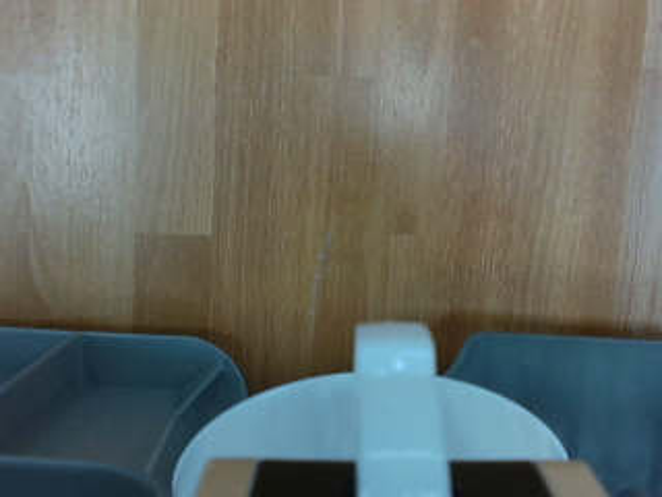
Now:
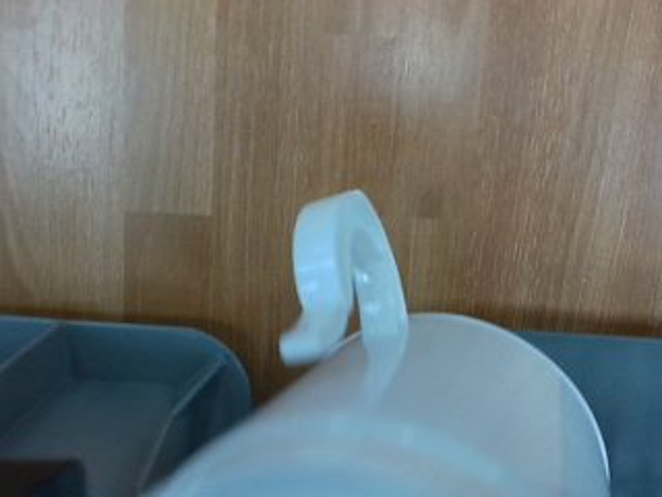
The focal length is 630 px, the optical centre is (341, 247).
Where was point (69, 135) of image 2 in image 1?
[87, 167]
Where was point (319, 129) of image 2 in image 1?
[306, 157]
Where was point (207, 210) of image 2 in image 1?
[208, 230]
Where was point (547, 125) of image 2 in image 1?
[506, 150]
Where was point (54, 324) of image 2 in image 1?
[71, 335]
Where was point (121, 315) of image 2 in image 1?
[130, 327]
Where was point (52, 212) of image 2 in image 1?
[70, 234]
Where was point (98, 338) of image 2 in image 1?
[110, 346]
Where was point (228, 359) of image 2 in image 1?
[227, 365]
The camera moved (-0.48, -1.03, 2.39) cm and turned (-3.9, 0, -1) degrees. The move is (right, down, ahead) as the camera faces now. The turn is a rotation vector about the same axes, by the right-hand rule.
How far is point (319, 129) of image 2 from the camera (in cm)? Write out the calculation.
In image 1: (306, 157)
Lens distortion: small
Corrected for the turn = (306, 157) rotated by (3.9, 0, 1) degrees = (308, 112)
Disparity in y = 112 - 129 = -17 px
Pixels from centre = 112 - 247 = -135 px
Depth = (focal length * move down - pixels from centre * move ahead) / disparity = (630 * (-1.03) - (-135) * 2.39) / (-17) = (-648.9 - (-322.65)) / (-17) = -326.25 / (-17) = 19.2 cm
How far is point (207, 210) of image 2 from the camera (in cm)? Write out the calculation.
In image 1: (208, 230)
Lens distortion: small
Corrected for the turn = (208, 230) rotated by (3.9, 0, 1) degrees = (208, 185)
Disparity in y = 185 - 210 = -25 px
Pixels from centre = 185 - 247 = -62 px
Depth = (focal length * move down - pixels from centre * move ahead) / disparity = (630 * (-1.03) - (-62) * 2.39) / (-25) = (-648.9 - (-148.18)) / (-25) = -500.72 / (-25) = 20.0 cm
